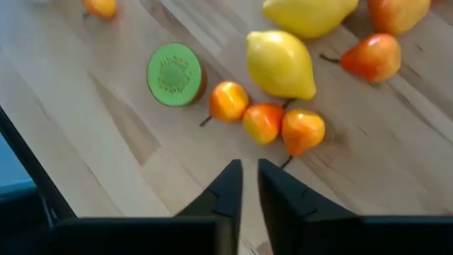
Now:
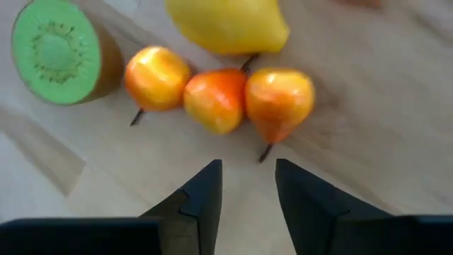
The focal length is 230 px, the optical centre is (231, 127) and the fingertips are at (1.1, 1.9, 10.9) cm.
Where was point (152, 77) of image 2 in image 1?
[227, 100]
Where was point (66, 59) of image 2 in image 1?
[178, 79]
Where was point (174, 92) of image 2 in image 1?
[238, 112]
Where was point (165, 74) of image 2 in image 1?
[235, 100]
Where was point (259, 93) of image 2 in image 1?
[291, 123]
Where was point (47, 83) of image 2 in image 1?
[163, 90]
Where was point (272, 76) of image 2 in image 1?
[301, 114]
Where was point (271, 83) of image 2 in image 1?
[299, 119]
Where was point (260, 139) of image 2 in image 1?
[285, 152]
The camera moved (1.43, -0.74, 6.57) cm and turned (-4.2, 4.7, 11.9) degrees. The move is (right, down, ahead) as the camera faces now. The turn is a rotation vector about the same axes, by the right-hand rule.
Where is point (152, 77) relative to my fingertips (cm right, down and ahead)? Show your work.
Same point in image 1: (227, 100)
Lens distortion: small
With the camera's turn undone = (227, 100) rotated by (4.2, -4.7, -11.9) degrees = (201, 86)
Parallax in x = 201 - 152 = 49 px
Pixels from centre = 201 - 231 = -30 px
Depth = (focal length * move right - pixels from centre * move ahead) / parallax = (230 * 1.43 - (-30) * 6.57) / 49 = (328.9 - (-197.1)) / 49 = 526 / 49 = 10.7 cm
Right of the camera = (x - centre x) * depth / focal length = (152 - 231) * 10.7 / 230 = -3.7 cm
Down from the camera = (y - centre y) * depth / focal length = (77 - 127) * 10.7 / 230 = -2.3 cm
Offset = (right, down, depth) - fingertips = (-3.7, -2.3, 10.7) - (1.1, 1.9, 10.9) = (-4.8, -4.2, -0.2) cm
Would the fingertips close on that exact spot? no
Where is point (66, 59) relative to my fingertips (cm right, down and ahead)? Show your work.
Same point in image 1: (178, 79)
Lens distortion: small
With the camera's turn undone = (178, 79) rotated by (4.2, -4.7, -11.9) degrees = (146, 74)
Parallax in x = 146 - 66 = 80 px
Pixels from centre = 146 - 231 = -85 px
Depth = (focal length * move right - pixels from centre * move ahead) / parallax = (230 * 1.43 - (-85) * 6.57) / 80 = (328.9 - (-558.45)) / 80 = 887.35 / 80 = 11.1 cm
Right of the camera = (x - centre x) * depth / focal length = (66 - 231) * 11.1 / 230 = -8.0 cm
Down from the camera = (y - centre y) * depth / focal length = (59 - 127) * 11.1 / 230 = -3.3 cm
Offset = (right, down, depth) - fingertips = (-8.0, -3.3, 11.1) - (1.1, 1.9, 10.9) = (-9.1, -5.2, 0.2) cm
Would the fingertips close on that exact spot? no
